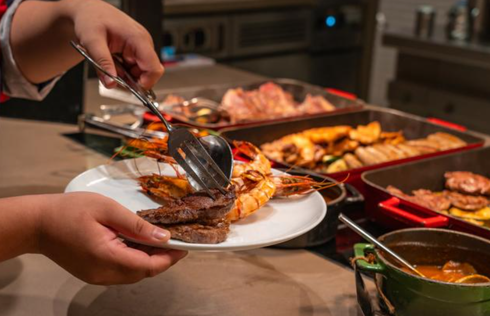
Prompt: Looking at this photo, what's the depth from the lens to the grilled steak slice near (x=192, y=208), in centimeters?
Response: It's 102.5 cm away.

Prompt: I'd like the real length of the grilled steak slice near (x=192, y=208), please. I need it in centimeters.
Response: I'd put the grilled steak slice near (x=192, y=208) at 9.4 cm.

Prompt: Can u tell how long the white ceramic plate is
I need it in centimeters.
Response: I make the white ceramic plate about 25.5 cm.

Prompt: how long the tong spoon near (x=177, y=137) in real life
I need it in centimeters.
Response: 22.1 cm, roughly.

